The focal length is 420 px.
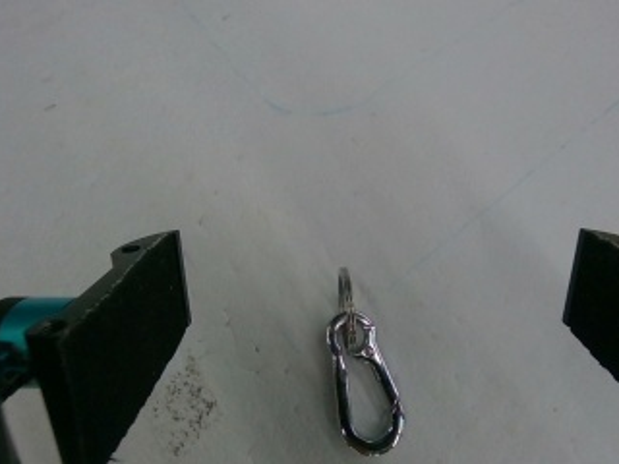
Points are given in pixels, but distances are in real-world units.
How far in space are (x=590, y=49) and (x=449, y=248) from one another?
0.33 m

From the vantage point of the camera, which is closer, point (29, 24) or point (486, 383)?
point (486, 383)

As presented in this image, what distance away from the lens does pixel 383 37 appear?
444 millimetres

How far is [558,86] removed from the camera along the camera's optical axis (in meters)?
0.42

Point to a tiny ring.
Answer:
[343, 287]

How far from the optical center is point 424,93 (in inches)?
16.39

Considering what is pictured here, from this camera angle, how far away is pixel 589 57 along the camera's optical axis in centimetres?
44.1

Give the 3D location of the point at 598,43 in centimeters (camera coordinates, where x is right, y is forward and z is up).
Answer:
(32.5, 45.3, 21.2)

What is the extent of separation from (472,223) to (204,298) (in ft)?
0.69

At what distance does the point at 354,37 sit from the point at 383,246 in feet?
0.84

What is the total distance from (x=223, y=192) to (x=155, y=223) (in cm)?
5.4

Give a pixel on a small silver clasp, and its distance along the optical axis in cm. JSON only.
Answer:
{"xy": [364, 385], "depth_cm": 23.8}

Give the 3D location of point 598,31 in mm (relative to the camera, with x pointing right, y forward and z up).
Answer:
(333, 463, 231)

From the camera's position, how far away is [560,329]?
10.72 inches

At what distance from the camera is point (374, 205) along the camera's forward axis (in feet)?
1.08

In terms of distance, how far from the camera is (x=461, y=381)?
24.5 cm

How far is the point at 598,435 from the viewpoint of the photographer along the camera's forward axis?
231 mm

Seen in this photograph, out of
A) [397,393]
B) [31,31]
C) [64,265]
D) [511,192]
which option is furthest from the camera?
[31,31]

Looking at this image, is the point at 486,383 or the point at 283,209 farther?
the point at 283,209
